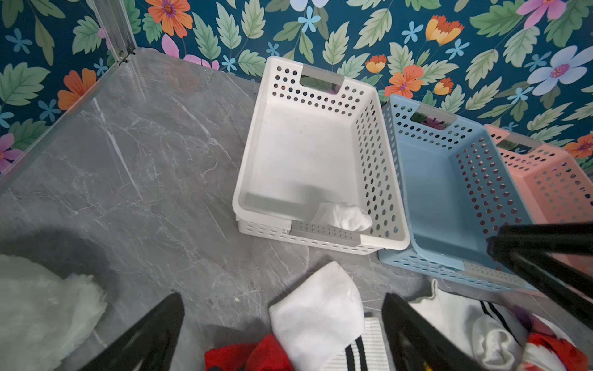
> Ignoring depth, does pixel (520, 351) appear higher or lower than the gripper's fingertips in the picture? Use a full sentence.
Pixel (520, 351) is lower in the picture.
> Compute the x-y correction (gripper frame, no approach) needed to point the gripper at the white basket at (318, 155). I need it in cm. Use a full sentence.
The sideways and vertical offset from the gripper's axis to the white basket at (318, 155) is 5.8cm right and 3.7cm down.
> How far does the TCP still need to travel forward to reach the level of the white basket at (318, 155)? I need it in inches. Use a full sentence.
In the gripper's forward direction, the gap from the tips to the white basket at (318, 155) measures 11.9in.
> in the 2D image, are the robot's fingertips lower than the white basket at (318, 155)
Yes.
